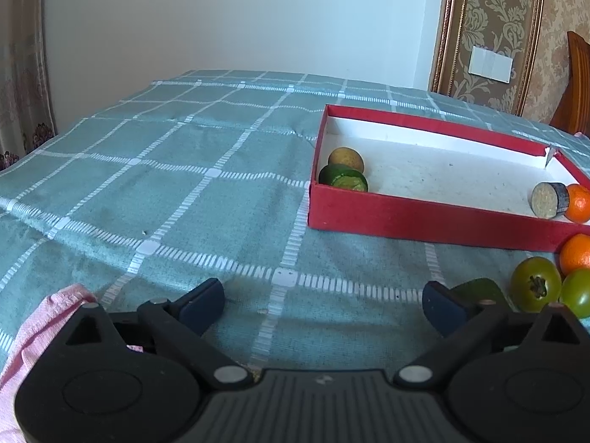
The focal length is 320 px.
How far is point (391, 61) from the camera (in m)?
0.850
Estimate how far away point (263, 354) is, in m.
0.127
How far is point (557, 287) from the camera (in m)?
0.143
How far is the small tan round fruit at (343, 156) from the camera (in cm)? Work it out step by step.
Actual size ≈ 2.8 cm
Edge pixels: (330, 153), (363, 162)
Apparent size = √((363 − 330)² + (162 − 153)²) = 34 px
Distance from the camera = focal length × actual size / apparent size = 320 × 2.8 / 34 = 26.4 cm
